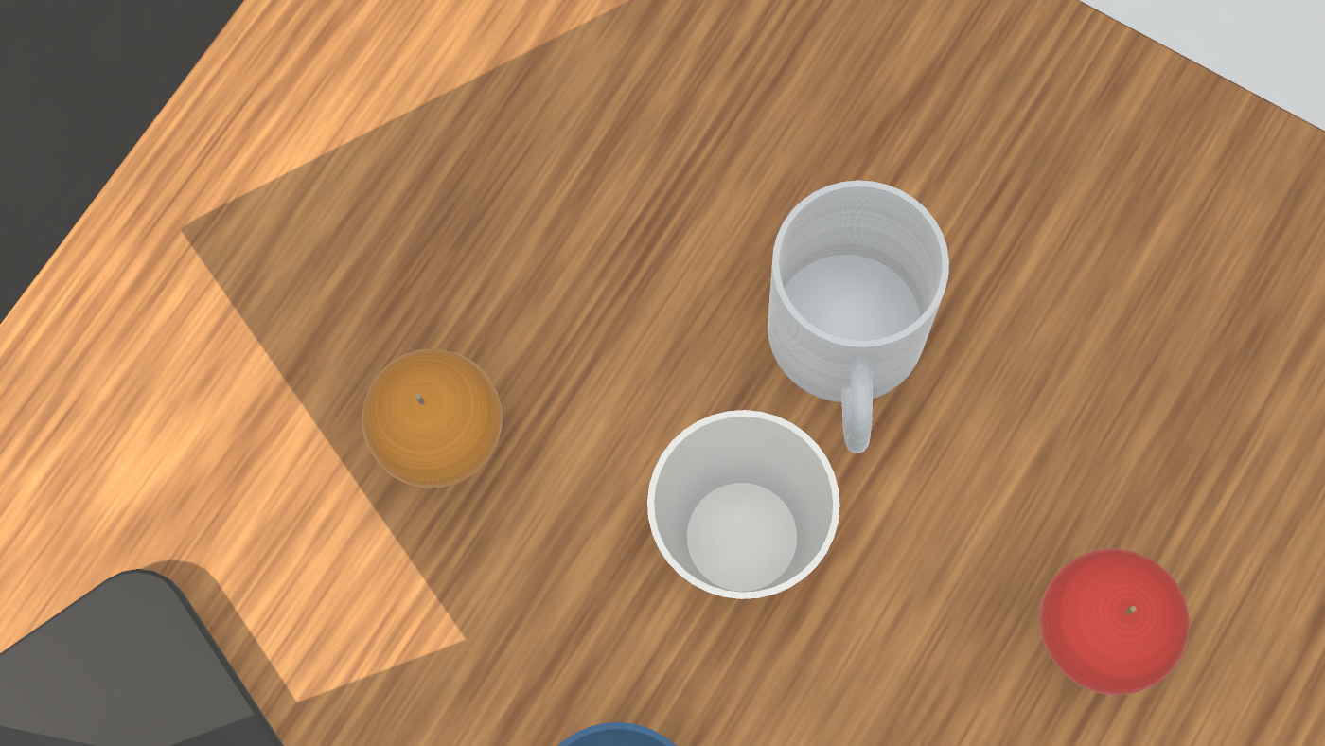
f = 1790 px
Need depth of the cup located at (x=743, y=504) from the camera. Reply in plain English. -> That's 0.870 m.
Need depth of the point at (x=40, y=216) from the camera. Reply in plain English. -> That's 1.147 m.
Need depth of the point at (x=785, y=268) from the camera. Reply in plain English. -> That's 0.867 m.
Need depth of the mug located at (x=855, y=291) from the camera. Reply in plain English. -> That's 0.897 m.
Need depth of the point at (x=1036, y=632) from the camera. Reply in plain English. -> That's 0.852 m.
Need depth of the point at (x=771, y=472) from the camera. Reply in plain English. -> That's 0.850 m.
